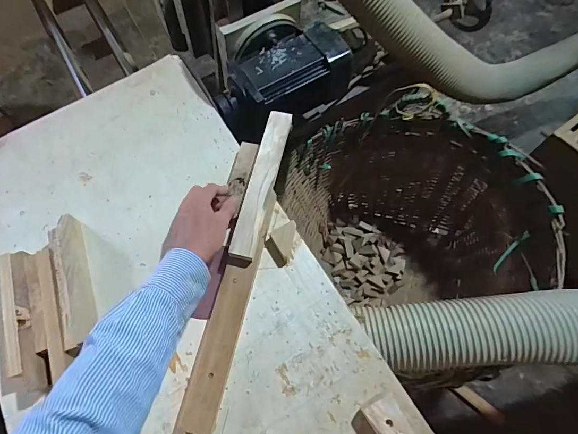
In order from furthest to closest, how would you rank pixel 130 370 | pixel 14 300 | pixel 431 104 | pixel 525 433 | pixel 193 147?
pixel 525 433 > pixel 431 104 > pixel 193 147 > pixel 14 300 > pixel 130 370

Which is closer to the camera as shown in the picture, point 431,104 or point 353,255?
point 431,104

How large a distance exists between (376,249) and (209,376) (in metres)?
1.086

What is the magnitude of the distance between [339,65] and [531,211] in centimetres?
62.9

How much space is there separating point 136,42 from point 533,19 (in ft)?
7.434

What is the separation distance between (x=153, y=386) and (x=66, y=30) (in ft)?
6.618

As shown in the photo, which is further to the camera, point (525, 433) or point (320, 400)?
point (525, 433)

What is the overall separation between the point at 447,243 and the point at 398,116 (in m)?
0.625

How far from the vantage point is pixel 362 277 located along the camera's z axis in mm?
1434

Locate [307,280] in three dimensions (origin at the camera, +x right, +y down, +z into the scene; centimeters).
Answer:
(2.7, 9.9, 57.5)

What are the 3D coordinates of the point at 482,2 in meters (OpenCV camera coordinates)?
(0.642, -0.718, 1.278)

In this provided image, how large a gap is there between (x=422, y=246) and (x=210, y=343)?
1.142 m

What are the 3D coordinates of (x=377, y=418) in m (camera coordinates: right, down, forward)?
(0.112, 0.259, 0.477)

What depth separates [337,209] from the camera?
5.083ft

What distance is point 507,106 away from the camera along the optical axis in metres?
1.878

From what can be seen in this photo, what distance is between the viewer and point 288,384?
51.5cm

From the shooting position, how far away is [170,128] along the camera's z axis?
672mm

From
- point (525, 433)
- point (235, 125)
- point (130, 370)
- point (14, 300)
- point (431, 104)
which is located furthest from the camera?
point (525, 433)

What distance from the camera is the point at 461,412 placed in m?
1.338

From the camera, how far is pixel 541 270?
3.108 ft

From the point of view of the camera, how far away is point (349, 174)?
147.7cm

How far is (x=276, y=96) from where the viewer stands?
2.589ft
